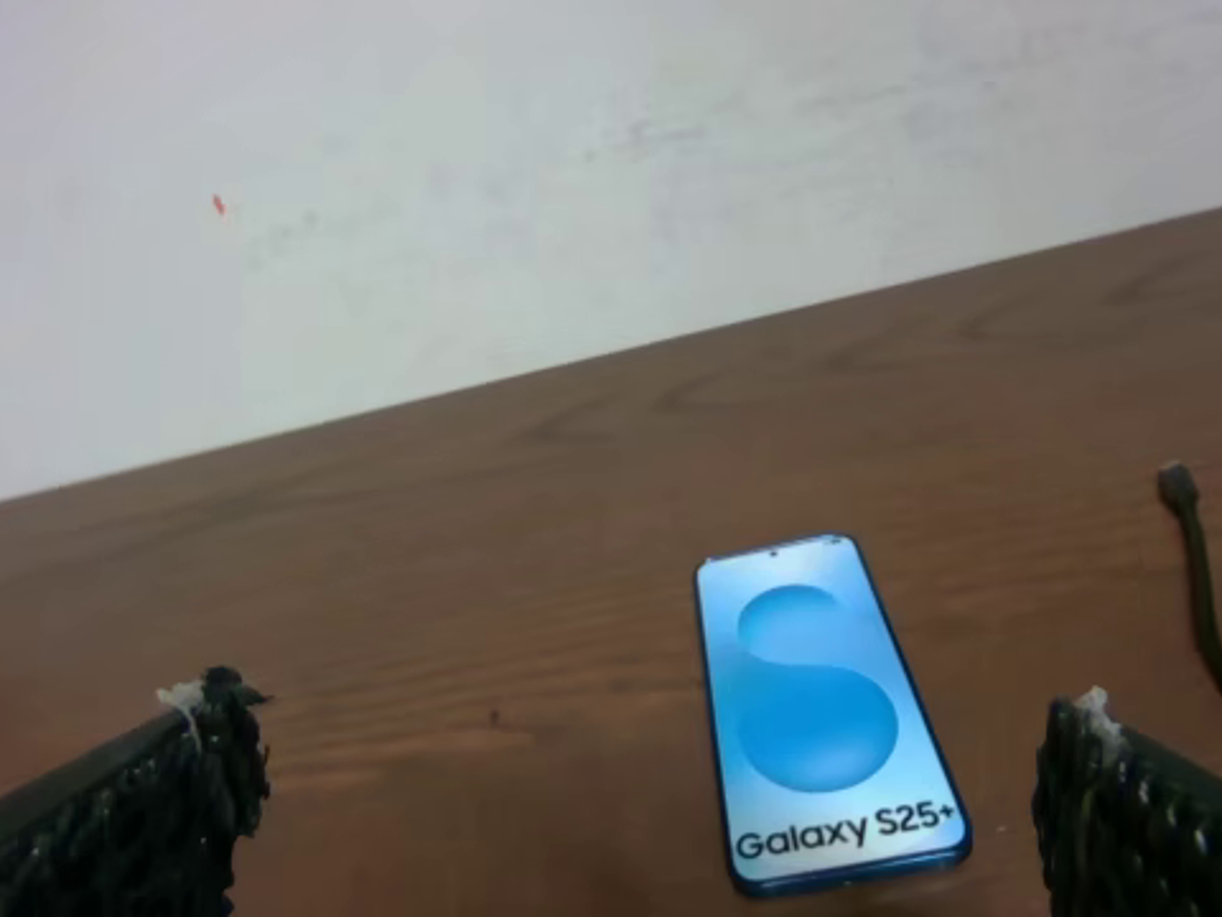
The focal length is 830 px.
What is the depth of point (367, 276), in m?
0.56
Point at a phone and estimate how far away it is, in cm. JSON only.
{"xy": [843, 811], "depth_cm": 26.0}
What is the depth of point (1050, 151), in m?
0.59
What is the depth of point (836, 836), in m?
0.25
